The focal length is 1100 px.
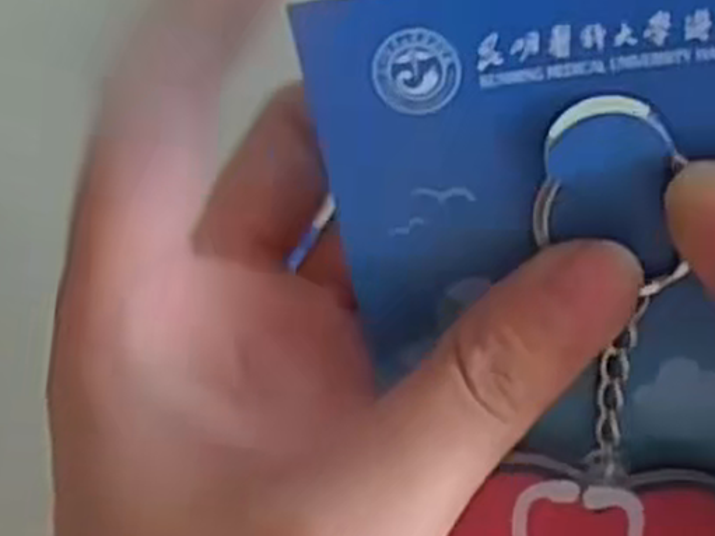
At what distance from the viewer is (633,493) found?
172mm

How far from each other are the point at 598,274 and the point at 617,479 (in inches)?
1.50

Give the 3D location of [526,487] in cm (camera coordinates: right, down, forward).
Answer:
(2.7, 3.5, 17.4)

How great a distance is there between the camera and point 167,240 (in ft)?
0.525

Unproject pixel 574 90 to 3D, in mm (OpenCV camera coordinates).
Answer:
(30, -24, 147)

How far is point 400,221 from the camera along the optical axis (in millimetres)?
160

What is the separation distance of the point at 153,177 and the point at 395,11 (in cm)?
4.2

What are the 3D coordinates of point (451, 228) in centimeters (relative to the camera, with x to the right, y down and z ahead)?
(1.4, -0.6, 15.9)

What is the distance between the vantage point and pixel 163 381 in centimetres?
15.4

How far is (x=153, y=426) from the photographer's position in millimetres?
152

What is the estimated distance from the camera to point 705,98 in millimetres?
144

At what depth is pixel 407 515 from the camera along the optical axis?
5.69 inches

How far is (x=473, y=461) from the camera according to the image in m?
0.150

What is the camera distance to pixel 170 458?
0.495 feet
